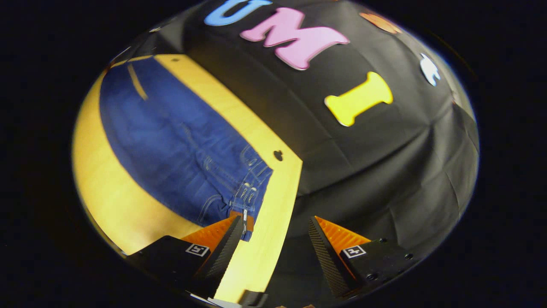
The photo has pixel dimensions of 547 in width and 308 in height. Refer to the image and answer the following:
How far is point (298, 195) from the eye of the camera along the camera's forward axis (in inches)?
36.22

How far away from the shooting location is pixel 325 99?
1.570ft

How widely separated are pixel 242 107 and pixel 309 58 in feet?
1.278

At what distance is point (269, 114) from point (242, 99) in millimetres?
157

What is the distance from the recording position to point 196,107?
0.370 m

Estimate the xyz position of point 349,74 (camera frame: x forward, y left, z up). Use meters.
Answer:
(0.378, -0.295, 0.368)

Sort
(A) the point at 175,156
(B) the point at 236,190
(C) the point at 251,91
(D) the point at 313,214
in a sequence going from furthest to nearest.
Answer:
1. (D) the point at 313,214
2. (C) the point at 251,91
3. (B) the point at 236,190
4. (A) the point at 175,156

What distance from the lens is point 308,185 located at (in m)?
0.848

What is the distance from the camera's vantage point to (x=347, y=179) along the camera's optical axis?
699 mm

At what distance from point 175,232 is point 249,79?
0.640 meters

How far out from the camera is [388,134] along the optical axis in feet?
1.596

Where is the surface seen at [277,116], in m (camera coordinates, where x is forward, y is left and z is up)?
(0.598, -0.017, 0.211)

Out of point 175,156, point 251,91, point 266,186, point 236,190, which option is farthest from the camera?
point 251,91

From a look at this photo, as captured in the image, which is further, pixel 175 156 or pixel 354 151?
pixel 354 151

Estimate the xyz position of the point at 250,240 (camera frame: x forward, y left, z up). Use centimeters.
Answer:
(27.2, 5.8, -22.7)

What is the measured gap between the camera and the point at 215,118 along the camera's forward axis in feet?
1.329

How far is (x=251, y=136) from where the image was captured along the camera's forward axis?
526mm

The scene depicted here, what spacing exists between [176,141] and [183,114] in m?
0.118

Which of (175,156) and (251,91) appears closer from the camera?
(175,156)

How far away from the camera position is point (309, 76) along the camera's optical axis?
0.433 m

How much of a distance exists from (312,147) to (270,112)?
282 millimetres

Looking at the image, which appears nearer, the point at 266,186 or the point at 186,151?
the point at 186,151

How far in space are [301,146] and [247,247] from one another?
21.81 inches
